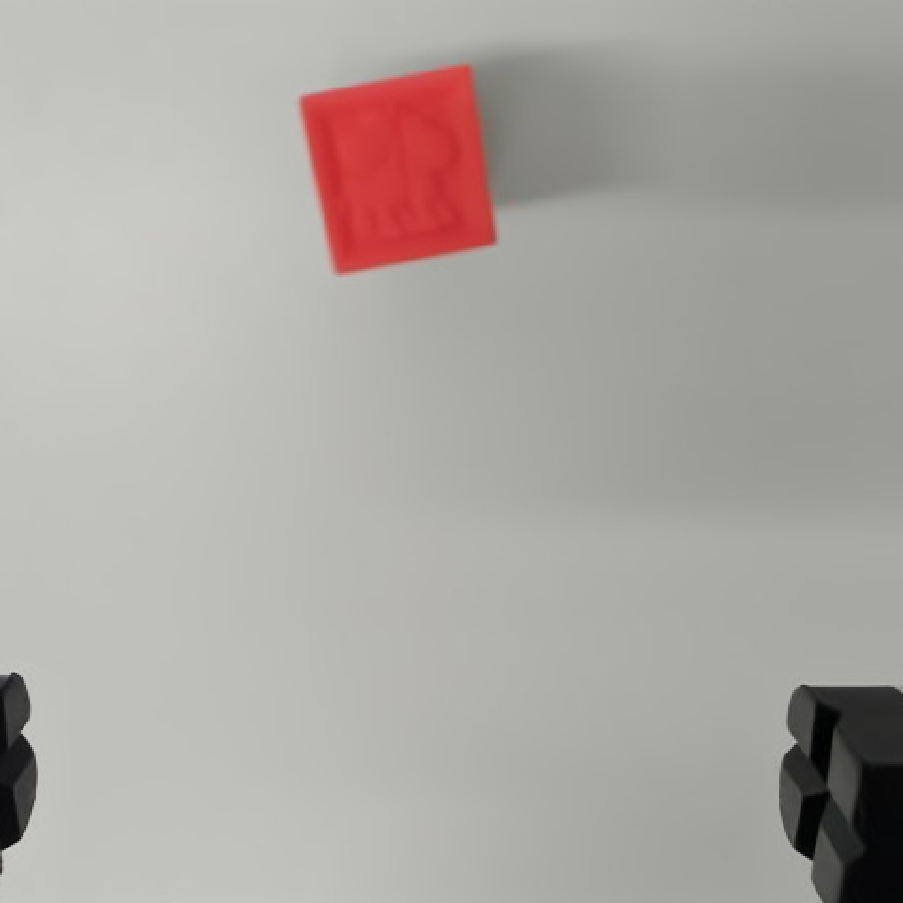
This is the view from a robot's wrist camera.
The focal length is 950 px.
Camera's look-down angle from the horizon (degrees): 72
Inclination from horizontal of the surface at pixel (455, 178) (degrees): 2
